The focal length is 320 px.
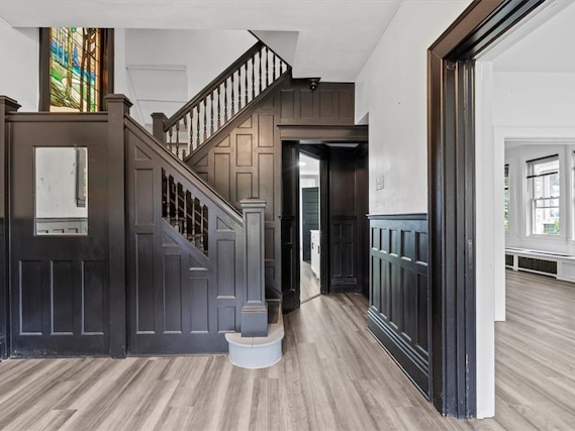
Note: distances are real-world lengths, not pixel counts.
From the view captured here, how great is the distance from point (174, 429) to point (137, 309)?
129 cm

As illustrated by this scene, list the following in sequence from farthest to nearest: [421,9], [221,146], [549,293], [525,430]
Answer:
[549,293] → [221,146] → [421,9] → [525,430]

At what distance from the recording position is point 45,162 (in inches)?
111

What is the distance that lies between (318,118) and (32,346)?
378 cm

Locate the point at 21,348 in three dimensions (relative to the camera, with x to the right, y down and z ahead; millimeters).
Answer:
(-2349, 1179, 2739)

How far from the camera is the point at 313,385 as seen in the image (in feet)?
7.63

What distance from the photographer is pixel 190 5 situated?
2.55 m

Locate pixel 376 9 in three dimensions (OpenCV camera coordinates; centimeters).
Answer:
(71, -166, 258)

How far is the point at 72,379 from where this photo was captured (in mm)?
2385

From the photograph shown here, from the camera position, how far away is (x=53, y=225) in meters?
2.82

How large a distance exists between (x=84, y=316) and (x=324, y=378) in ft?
7.03

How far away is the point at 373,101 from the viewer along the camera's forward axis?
130 inches

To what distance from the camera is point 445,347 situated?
1.98 meters

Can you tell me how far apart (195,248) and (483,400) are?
236cm

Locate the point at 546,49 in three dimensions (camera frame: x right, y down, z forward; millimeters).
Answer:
(2229, -1430, 2817)

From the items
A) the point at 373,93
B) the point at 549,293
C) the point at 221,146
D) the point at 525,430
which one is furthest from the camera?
the point at 549,293

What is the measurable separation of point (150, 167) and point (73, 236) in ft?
3.01

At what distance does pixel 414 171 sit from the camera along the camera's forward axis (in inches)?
93.9

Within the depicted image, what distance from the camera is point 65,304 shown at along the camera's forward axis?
9.08 feet

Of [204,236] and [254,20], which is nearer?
[254,20]

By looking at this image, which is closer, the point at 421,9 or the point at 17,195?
the point at 421,9

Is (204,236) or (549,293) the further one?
(549,293)

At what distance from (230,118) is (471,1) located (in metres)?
2.77
